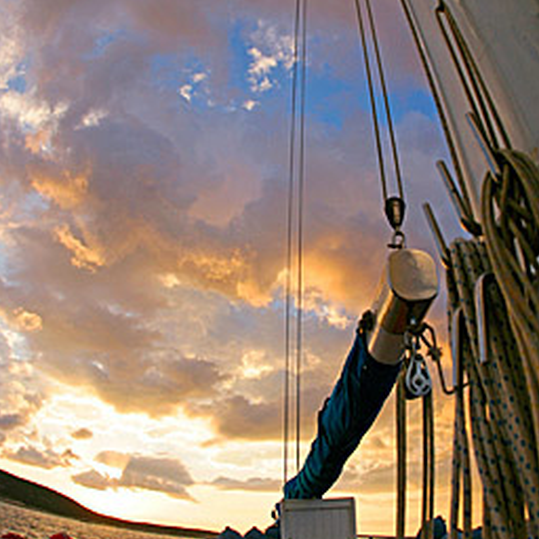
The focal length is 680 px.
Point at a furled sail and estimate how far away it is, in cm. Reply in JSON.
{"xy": [367, 371], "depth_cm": 337.2}
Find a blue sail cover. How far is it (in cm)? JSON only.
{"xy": [344, 422], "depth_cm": 377.0}
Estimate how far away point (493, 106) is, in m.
1.610
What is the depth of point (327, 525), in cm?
491.2
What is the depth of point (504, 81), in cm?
159.6
